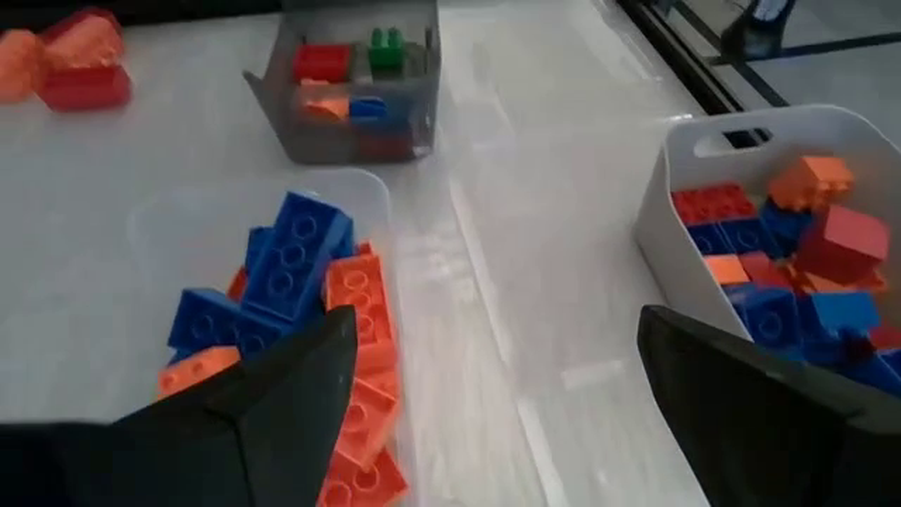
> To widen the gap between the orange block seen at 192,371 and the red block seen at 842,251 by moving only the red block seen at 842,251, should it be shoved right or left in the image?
right
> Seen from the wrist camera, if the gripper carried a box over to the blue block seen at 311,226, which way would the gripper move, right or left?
left
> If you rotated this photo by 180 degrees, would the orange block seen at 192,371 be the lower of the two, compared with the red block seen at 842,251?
no
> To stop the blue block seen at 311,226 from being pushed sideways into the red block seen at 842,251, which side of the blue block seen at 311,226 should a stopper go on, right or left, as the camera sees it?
right
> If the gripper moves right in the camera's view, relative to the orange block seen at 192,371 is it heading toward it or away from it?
away from it
